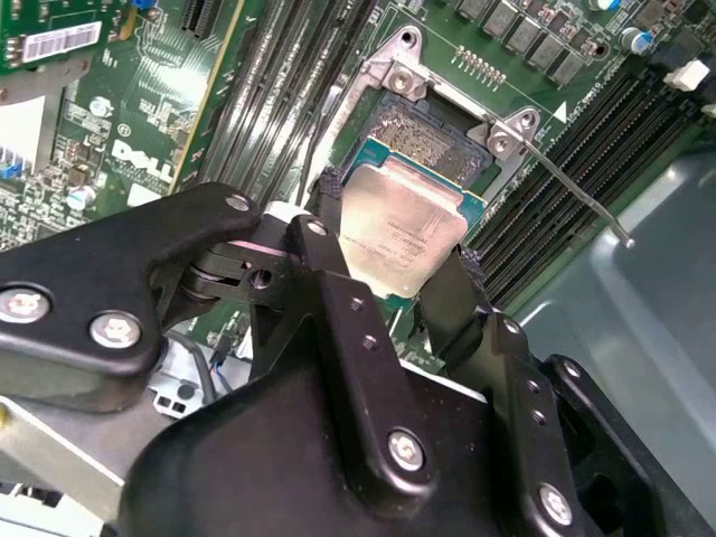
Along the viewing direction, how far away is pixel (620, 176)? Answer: 17.9 cm
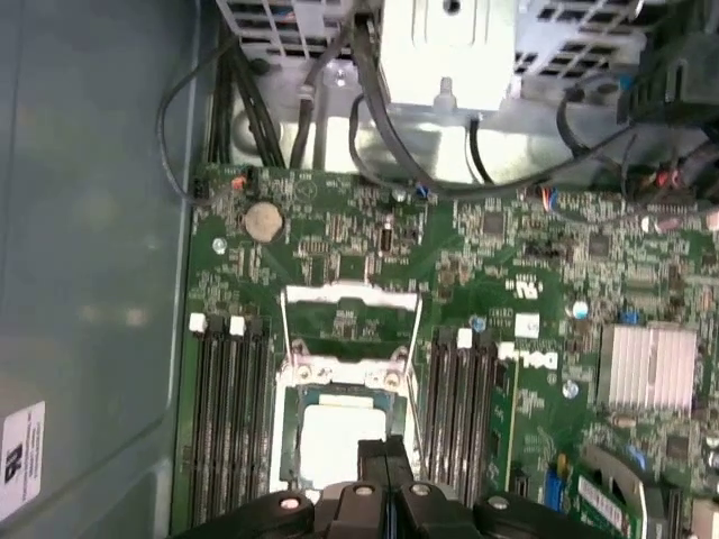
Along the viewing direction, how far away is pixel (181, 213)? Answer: 23.3 cm
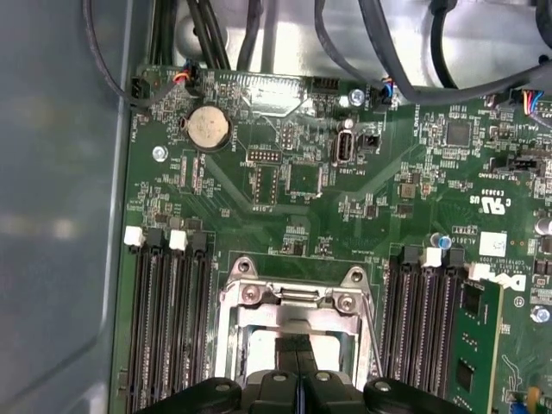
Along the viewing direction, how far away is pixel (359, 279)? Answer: 16.9 cm
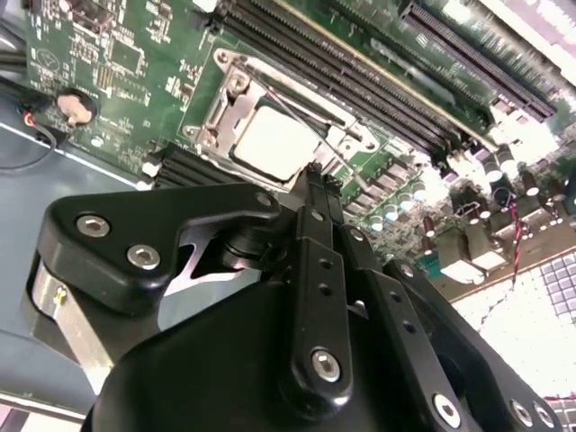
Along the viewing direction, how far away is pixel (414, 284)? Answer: 11.1 cm
